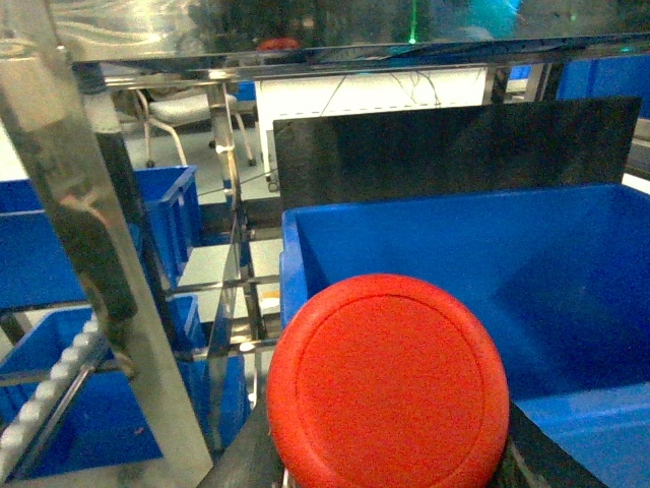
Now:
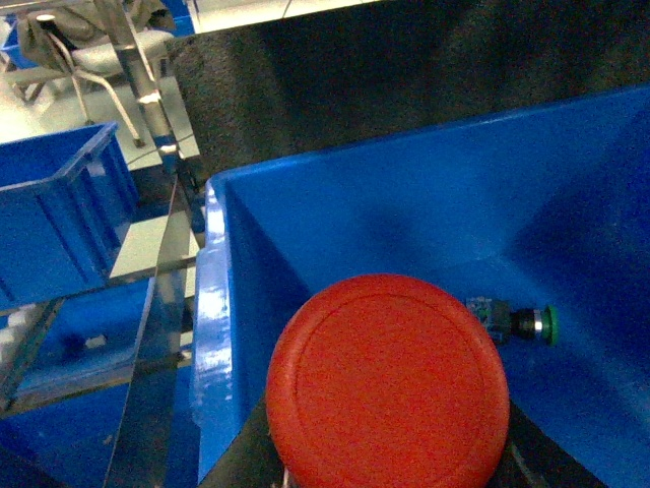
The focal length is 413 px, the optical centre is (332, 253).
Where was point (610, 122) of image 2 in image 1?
[575, 207]
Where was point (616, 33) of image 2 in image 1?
[578, 147]
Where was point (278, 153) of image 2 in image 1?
[333, 200]
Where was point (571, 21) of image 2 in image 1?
[544, 136]
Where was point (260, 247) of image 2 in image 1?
[309, 265]
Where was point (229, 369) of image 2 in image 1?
hidden
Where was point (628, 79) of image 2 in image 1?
[589, 179]
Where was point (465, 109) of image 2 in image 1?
[467, 186]
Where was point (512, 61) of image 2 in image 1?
[502, 157]
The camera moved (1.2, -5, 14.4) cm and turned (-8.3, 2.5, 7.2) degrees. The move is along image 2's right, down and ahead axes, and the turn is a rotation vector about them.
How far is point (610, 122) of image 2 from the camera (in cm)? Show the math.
Same point in image 1: (575, 207)
Lens distortion: small
Corrected for the turn = (575, 207) rotated by (8.3, -2.5, -7.2) degrees = (547, 117)
Shift in x = 547 - 610 = -63 px
Pixels from centre = 547 - 332 = 215 px
Depth = (focal length * move right - pixels from centre * move ahead) / shift = (413 * 1.2 - 215 * 14.4) / (-63) = (495.6 - 3096) / (-63) = -2600.4 / (-63) = 41.3 cm
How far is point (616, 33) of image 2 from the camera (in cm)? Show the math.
Same point in image 1: (578, 147)
Lens distortion: small
Corrected for the turn = (578, 147) rotated by (8.3, -2.5, -7.2) degrees = (547, 53)
Shift in x = 547 - 616 = -69 px
Pixels from centre = 547 - 332 = 215 px
Depth = (focal length * move right - pixels from centre * move ahead) / shift = (413 * 1.2 - 215 * 14.4) / (-69) = (495.6 - 3096) / (-69) = -2600.4 / (-69) = 37.7 cm
